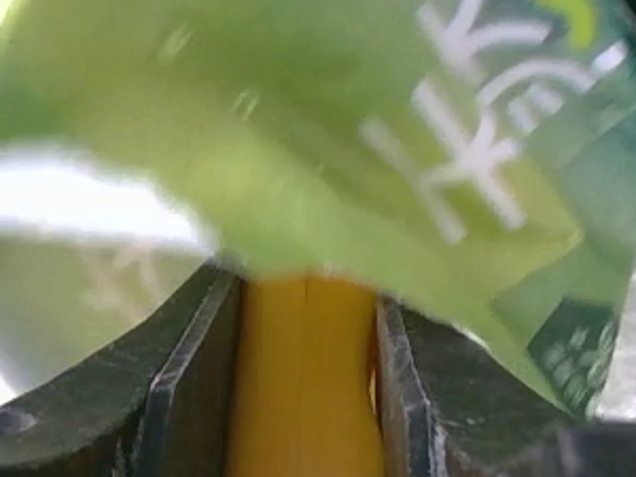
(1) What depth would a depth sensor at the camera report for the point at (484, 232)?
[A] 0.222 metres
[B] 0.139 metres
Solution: [B]
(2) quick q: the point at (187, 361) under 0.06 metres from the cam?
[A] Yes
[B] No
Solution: [B]
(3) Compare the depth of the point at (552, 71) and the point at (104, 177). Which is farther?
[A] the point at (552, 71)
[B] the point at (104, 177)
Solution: [A]
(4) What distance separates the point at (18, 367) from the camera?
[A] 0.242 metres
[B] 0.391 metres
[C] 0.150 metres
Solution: [C]
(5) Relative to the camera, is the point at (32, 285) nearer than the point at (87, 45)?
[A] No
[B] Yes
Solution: [A]
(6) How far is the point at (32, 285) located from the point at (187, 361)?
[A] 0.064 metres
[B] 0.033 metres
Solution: [A]
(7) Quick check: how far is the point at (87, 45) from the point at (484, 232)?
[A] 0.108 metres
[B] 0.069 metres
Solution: [B]
